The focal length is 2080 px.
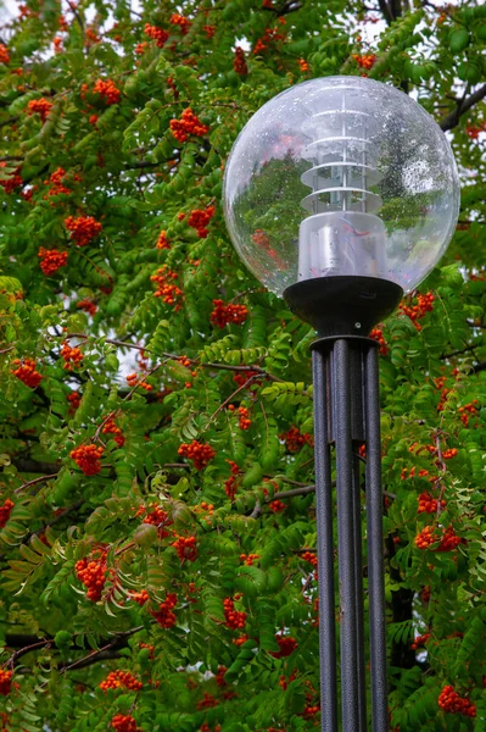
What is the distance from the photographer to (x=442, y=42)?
414 inches

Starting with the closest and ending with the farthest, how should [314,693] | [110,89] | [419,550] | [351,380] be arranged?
[351,380]
[419,550]
[314,693]
[110,89]

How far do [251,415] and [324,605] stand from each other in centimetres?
402

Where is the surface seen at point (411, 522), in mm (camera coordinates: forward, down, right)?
(7438, 559, 600)

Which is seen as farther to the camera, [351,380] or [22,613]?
[22,613]

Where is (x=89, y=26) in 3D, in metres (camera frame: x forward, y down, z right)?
(12.95, -2.11, -0.95)

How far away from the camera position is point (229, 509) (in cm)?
721

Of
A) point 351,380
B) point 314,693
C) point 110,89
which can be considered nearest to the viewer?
point 351,380

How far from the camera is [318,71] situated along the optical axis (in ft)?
32.6

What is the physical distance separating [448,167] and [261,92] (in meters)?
4.59

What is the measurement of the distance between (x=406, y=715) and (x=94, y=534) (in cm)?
188

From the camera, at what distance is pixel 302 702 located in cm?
798

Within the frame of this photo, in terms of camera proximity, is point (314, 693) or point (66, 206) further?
point (66, 206)

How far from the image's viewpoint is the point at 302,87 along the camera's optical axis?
15.5ft

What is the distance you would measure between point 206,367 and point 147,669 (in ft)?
4.09

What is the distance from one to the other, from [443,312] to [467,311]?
0.37 meters

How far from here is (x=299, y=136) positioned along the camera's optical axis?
15.0ft

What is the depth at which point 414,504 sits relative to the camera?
7.15m

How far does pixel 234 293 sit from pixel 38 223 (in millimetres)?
1234

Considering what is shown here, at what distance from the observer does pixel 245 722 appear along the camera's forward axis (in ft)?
27.7

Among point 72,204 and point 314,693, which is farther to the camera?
point 72,204

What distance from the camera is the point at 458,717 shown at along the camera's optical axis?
26.4 ft

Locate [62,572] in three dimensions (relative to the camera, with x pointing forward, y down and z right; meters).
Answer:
(7.28, 0.72, -0.63)
